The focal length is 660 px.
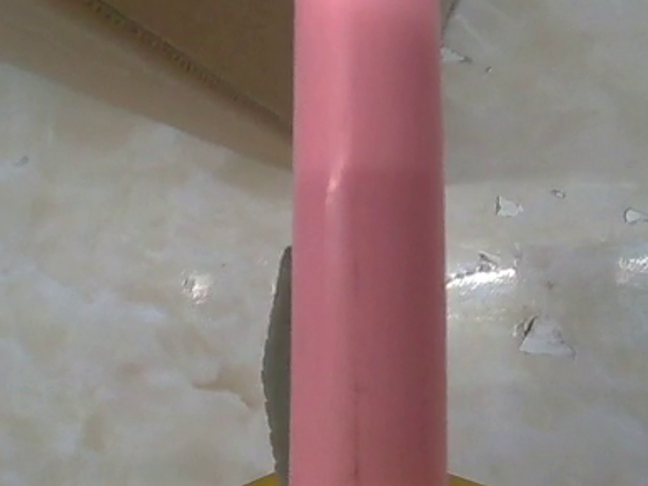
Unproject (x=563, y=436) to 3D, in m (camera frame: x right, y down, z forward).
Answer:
(0.074, 0.060, 0.197)

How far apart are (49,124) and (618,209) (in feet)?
0.725

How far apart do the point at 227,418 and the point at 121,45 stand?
0.547 feet

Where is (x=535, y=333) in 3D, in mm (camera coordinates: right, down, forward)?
(66, 28, 202)

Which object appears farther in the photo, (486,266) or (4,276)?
(4,276)

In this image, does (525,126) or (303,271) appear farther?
(525,126)

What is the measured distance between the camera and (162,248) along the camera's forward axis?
252 mm

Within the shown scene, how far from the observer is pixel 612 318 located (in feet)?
0.639

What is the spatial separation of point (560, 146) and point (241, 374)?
0.440 ft

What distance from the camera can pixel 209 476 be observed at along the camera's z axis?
0.238 meters

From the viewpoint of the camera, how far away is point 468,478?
0.206 m

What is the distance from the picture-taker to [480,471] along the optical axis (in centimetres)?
20.5

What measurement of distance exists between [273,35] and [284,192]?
116 millimetres

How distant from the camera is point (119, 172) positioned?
0.859ft

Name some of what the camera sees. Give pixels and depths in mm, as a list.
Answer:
- pink cutter (366, 186): 54 mm

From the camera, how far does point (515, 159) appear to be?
0.684 feet

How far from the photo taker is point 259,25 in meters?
0.117

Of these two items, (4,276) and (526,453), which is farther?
(4,276)
